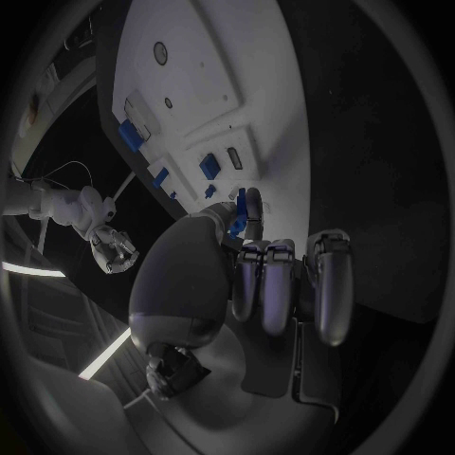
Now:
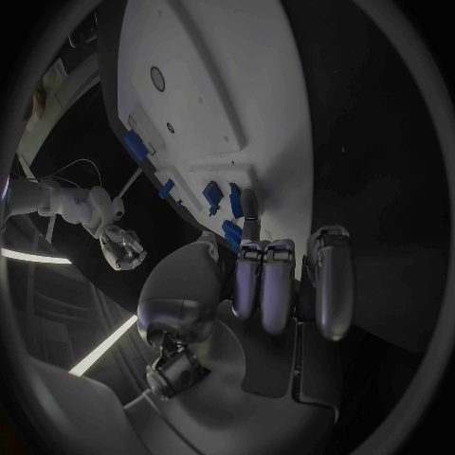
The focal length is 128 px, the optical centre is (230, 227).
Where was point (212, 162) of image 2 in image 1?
[209, 133]
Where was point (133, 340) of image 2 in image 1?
[129, 353]
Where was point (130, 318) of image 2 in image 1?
[125, 330]
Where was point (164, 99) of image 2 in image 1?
[165, 72]
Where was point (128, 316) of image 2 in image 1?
[123, 328]
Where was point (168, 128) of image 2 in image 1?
[166, 104]
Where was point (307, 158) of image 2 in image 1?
[302, 104]
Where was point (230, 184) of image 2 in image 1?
[228, 150]
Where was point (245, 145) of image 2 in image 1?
[243, 103]
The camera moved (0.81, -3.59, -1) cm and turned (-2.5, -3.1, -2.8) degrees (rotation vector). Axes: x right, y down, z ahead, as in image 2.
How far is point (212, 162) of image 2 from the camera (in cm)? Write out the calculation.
Match in image 1: (209, 133)
Lens distortion: too large to triangulate
Estimated depth ≈ 14.6 cm
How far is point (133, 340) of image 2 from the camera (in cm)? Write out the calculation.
Match in image 1: (129, 353)
Lens distortion: too large to triangulate
Estimated depth ≈ 156.1 cm
